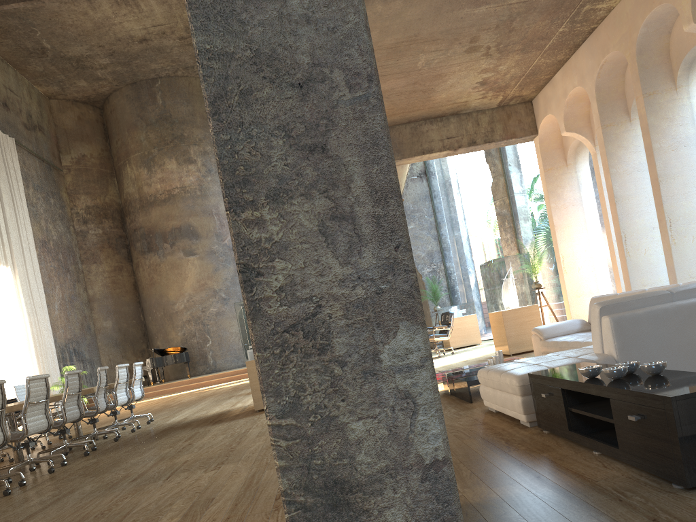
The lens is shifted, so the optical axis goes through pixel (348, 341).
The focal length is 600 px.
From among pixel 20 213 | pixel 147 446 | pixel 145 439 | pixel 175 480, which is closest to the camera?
pixel 175 480

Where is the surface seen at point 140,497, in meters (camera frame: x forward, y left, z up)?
(4.10, 1.43, -1.07)

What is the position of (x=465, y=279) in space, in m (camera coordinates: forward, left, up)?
(28.24, -5.58, 2.94)

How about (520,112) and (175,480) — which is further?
(520,112)

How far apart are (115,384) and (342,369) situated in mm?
7982

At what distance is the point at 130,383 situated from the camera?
9.82 m

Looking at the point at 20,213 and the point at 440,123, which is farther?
the point at 20,213

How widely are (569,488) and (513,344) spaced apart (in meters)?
6.98

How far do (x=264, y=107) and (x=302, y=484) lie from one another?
0.96 m

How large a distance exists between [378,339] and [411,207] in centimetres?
1472

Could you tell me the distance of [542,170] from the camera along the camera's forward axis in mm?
9447

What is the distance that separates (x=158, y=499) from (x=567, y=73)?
24.6 ft

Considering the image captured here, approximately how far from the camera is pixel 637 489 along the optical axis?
2.40 metres

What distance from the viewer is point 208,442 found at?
6159 mm

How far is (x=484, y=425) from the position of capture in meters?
4.30

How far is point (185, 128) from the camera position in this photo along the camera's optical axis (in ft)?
73.8

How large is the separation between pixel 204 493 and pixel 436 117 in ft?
24.1

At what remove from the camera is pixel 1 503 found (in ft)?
16.1

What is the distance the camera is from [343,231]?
1514mm

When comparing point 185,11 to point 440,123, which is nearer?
point 440,123

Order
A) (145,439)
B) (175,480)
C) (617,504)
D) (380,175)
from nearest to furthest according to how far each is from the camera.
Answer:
(380,175)
(617,504)
(175,480)
(145,439)

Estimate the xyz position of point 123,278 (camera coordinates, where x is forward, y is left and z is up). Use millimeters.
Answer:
(23460, 8823, 2492)

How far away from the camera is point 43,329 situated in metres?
17.9
